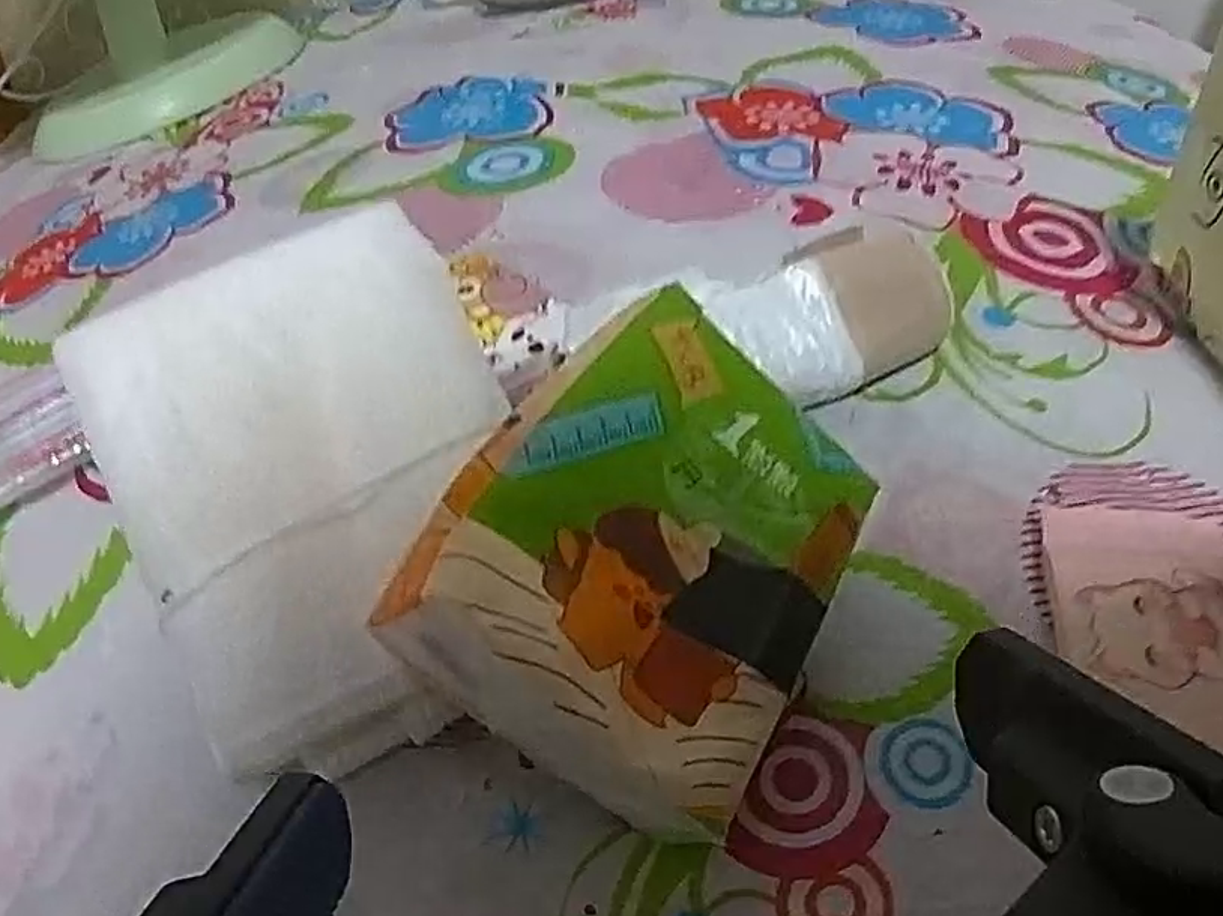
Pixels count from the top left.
**width of the tissue box at column 625, row 578? Use inches. Answer in JSON.**
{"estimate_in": 2.2}

**Camera distance of the tissue box at column 625, row 578? Use inches. Answer in JSON.**
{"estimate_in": 5.1}

